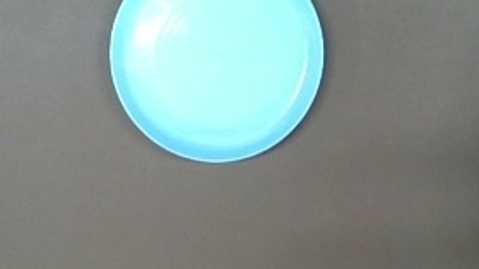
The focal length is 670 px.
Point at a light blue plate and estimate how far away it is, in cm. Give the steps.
Pixel: (218, 33)
Opposite edges: (110, 53), (322, 53)
Size in pixels = 322 − 110 = 212 px
True size ≈ 18.5 cm
Depth = focal length × true size ÷ size in pixels = 670 × 18.5 ÷ 212 = 58.5 cm
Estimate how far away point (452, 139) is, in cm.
59.5
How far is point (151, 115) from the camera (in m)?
0.59
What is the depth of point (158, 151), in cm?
60.8
